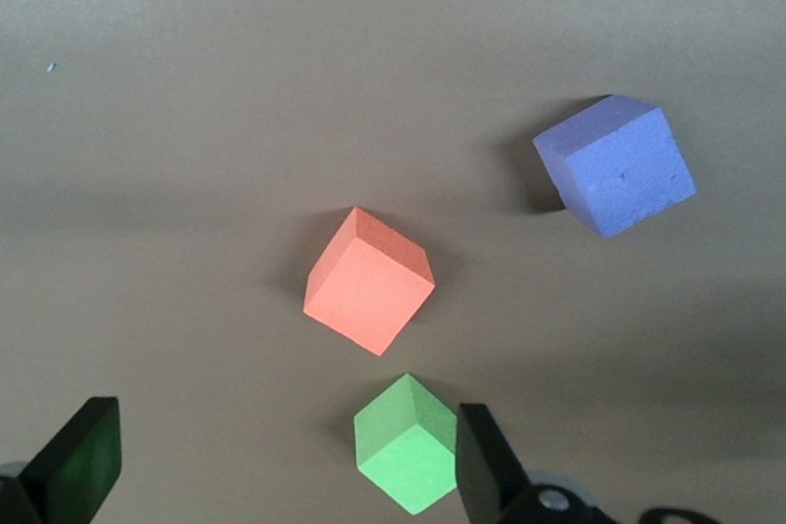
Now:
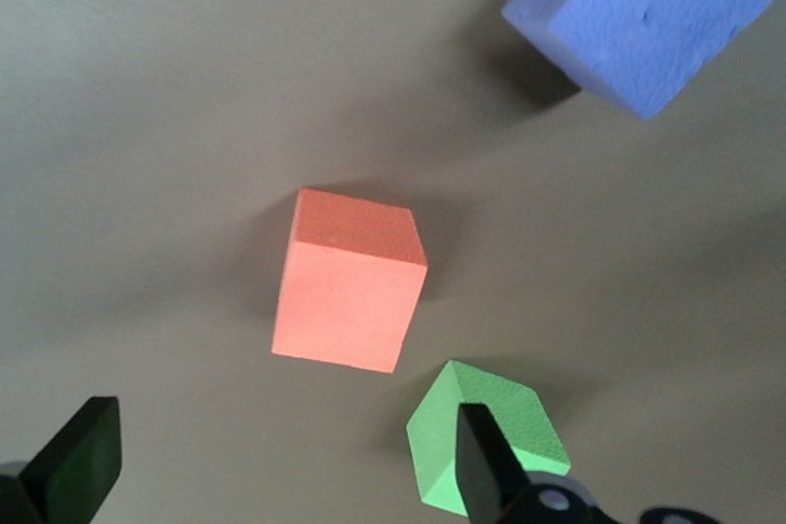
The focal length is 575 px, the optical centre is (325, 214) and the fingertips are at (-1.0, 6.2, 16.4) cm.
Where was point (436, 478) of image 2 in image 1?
[375, 452]
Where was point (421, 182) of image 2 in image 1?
[438, 233]
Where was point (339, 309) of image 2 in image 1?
[364, 295]
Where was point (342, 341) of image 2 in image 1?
[355, 320]
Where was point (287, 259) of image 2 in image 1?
[329, 250]
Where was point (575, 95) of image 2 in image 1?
[561, 211]
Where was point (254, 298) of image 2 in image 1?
[287, 275]
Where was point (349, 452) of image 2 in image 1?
[301, 425]
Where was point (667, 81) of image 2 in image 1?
[623, 218]
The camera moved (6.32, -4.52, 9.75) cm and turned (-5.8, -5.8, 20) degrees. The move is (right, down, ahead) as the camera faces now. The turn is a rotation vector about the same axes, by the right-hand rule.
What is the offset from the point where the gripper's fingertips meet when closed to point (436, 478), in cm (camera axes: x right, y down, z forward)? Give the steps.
Same point in image 1: (375, 452)
Lens distortion: small
With the camera's turn undone = (375, 452) rotated by (5.8, 5.8, -20) degrees = (499, 351)
Disparity in y = 351 − 478 = -127 px
Pixels from centre = 351 − 214 = 137 px
Depth = (focal length × move down − pixels from centre × move ahead) / disparity = (575 × (-4.52) − 137 × 9.75) / (-127) = (-2599 − 1335.75) / (-127) = -3934.75 / (-127) = 31.0 cm
Right of the camera ≈ 6.1 cm
Down from the camera ≈ 14.4 cm
Offset = (right, down, depth) − fingertips = (6.1, 14.4, 31.0) − (-1.0, 6.2, 16.4) = (7.1, 8.2, 14.6) cm
Between the fingers? no
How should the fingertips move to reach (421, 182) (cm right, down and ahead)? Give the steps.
Same point in image 1: (438, 233)
Lens distortion: small
With the camera's turn undone = (438, 233) rotated by (5.8, 5.8, -20) degrees = (489, 124)
Disparity in x = 489 − 421 = 68 px
Pixels from centre = 489 − 325 = 164 px
Depth = (focal length × move right − pixels from centre × move ahead) / disparity = (575 × 6.32 − 164 × 9.75) / 68 = (3634 − 1599) / 68 = 2035 / 68 = 29.9 cm
Right of the camera = (x − centre x) × depth / focal length = (421 − 325) × 29.9 / 575 = 5.0 cm
Down from the camera = (y − centre y) × depth / focal length = (182 − 214) × 29.9 / 575 = -1.7 cm
Offset = (right, down, depth) − fingertips = (5.0, -1.7, 29.9) − (-1.0, 6.2, 16.4) = (6.0, -7.9, 13.5) cm
Between the fingers? no
